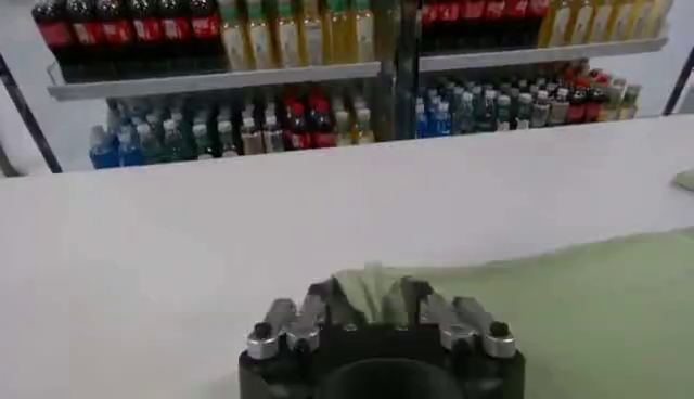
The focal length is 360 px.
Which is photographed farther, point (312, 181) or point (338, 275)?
point (312, 181)

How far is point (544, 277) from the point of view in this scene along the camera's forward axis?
0.773 ft

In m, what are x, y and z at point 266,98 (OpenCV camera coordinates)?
(-0.278, -0.361, 1.216)

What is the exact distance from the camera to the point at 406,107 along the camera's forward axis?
107.8cm

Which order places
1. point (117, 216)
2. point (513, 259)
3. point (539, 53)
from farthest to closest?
point (539, 53) > point (117, 216) > point (513, 259)

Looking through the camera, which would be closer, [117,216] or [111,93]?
[117,216]

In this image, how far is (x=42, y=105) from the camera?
1.342 meters

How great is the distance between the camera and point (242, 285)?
0.774 ft

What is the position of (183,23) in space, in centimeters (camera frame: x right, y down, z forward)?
(-42.8, -47.1, 92.5)

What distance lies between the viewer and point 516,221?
286 millimetres

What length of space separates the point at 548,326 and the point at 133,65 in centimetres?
111.5

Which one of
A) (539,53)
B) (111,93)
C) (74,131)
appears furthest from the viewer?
(74,131)

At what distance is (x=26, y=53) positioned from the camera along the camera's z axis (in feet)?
4.086

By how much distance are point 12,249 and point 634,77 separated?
2.573 m

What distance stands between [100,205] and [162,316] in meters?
0.164

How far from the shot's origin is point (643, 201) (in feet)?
1.008

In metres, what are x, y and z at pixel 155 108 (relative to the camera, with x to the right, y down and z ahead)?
(-0.622, -0.308, 1.150)

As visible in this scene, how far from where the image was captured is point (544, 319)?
0.208 meters

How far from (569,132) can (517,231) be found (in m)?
0.230

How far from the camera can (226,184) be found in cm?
34.5

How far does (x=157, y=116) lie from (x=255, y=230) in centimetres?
99.5

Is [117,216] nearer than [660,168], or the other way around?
[117,216]

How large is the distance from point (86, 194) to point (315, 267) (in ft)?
0.805
